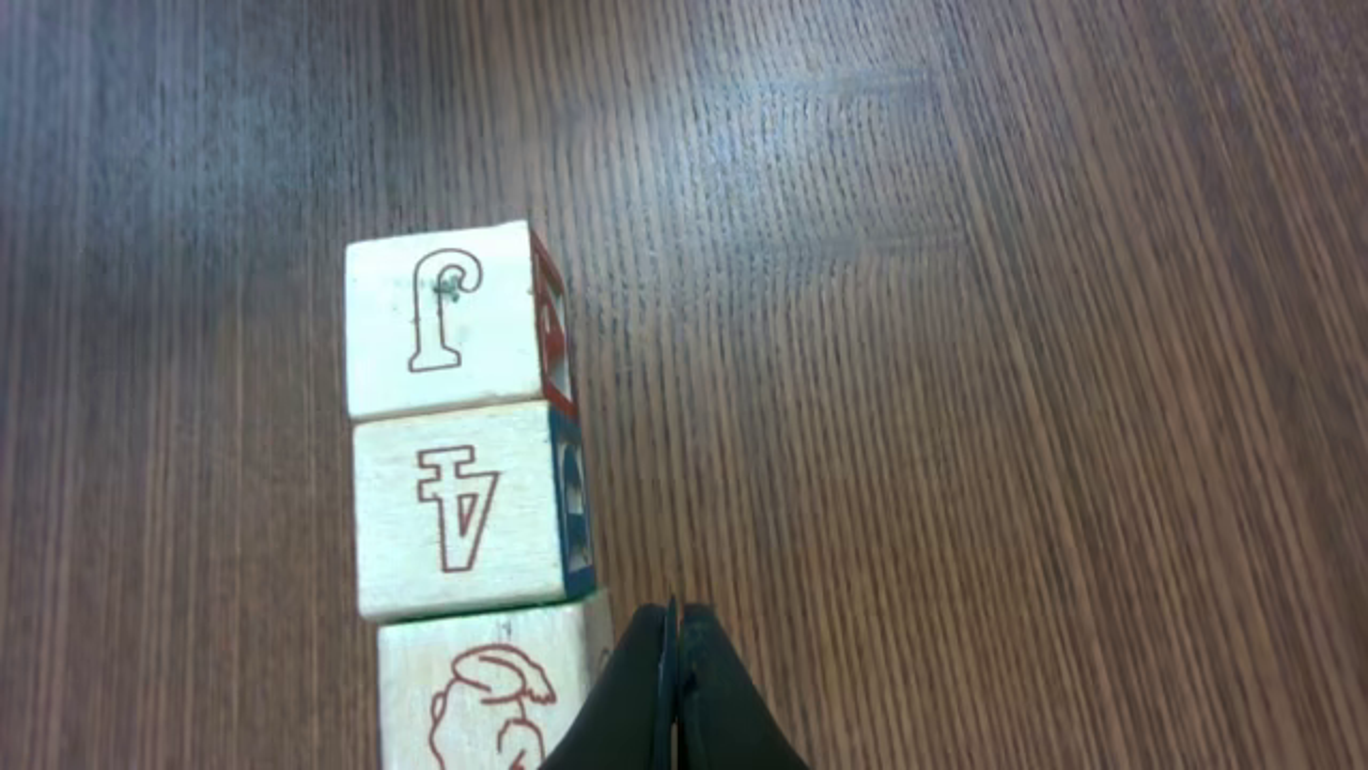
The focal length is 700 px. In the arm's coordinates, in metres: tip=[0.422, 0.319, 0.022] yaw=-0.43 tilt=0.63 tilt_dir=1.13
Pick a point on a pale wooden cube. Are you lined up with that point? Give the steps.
Pale wooden cube: pixel (458, 341)
Going straight down, the gripper lands at: (675, 611)
Offset right in the image: about -0.034 m
Offset up in the image: about 0.043 m
Image right, in the arm's axes = (cos(yaw), sin(yaw)) = (cos(-0.43), sin(-0.43)) = (0.909, -0.417)
Image up, in the arm's axes = (-sin(yaw), cos(yaw)) = (0.417, 0.909)
Move = offset right * image right + offset up * image up = -0.034 * (0.909, -0.417) + 0.043 * (0.417, 0.909) = (-0.013, 0.053) m
Goal = tip + move = (0.422, 0.319) + (-0.013, 0.053) = (0.409, 0.372) m
Distance to move = sqrt((-0.013)^2 + 0.053^2) = 0.055 m
Lined up (within 0.02 m)? 0.055 >= 0.02, so no
